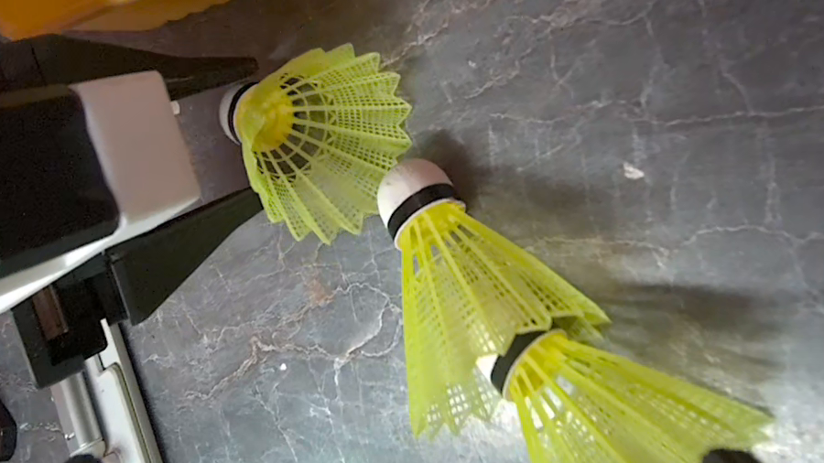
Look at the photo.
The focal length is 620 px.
To fit around the shuttlecock @ (318,121), the fingers should spread 6.5 centimeters.
